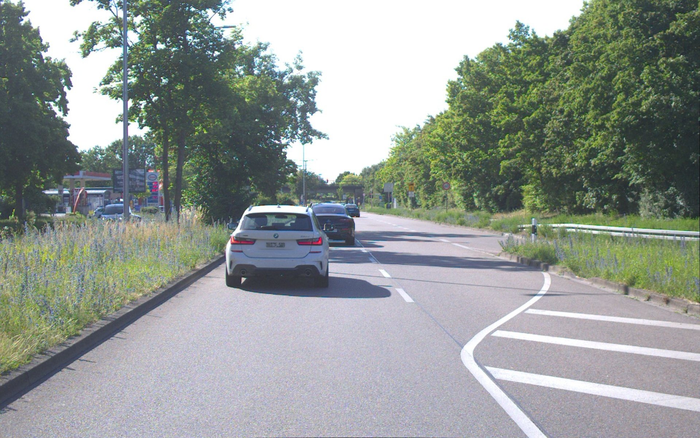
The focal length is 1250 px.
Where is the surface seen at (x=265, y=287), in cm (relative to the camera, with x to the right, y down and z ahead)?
(-141, 125, 2151)

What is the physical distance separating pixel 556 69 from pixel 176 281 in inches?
2055

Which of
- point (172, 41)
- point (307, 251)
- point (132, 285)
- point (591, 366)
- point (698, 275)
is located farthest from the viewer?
point (172, 41)

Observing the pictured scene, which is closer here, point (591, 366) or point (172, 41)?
point (591, 366)

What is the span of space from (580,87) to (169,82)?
77.8 feet

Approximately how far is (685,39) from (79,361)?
4276 centimetres

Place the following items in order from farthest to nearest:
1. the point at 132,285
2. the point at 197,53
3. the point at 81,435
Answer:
1. the point at 197,53
2. the point at 132,285
3. the point at 81,435

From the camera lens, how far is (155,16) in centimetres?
4132

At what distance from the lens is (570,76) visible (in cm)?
6120

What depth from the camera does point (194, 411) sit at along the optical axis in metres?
9.05

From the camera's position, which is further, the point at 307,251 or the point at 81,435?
the point at 307,251

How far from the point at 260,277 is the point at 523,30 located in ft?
196

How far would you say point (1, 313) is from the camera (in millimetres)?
11940

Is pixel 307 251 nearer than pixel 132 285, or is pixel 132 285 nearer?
pixel 132 285

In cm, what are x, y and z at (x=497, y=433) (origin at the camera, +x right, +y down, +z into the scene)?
(100, 145, 833)

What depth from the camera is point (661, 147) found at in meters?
55.4

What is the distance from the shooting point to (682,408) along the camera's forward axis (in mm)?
9434

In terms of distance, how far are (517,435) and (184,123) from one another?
3678 cm

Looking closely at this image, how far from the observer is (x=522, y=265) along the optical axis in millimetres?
29948

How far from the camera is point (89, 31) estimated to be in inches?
1676

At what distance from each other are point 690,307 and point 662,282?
7.65 ft

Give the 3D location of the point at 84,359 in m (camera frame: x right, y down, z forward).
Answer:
(-2.49, 1.36, 11.84)

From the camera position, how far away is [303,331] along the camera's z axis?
1464cm
